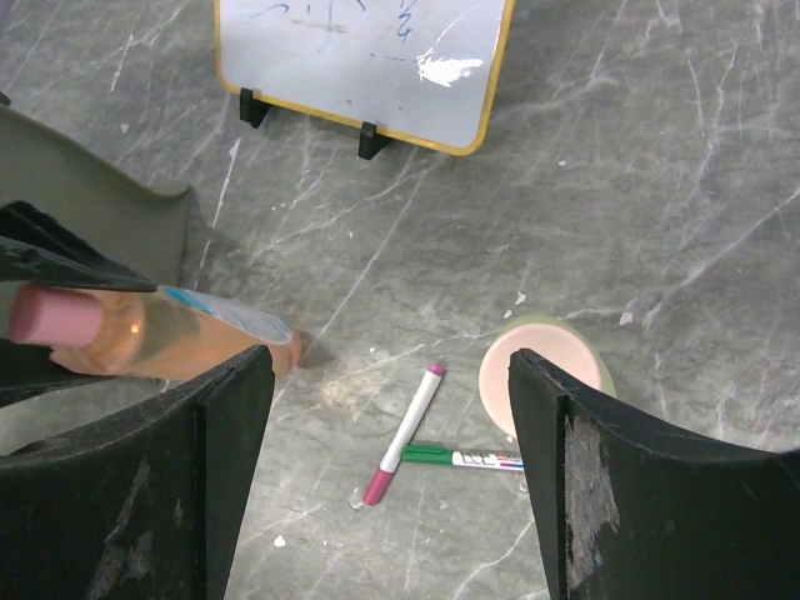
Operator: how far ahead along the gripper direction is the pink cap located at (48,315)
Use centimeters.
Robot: 6
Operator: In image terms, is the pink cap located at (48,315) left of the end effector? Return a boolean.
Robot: True
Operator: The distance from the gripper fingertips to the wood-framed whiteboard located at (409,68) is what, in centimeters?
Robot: 32
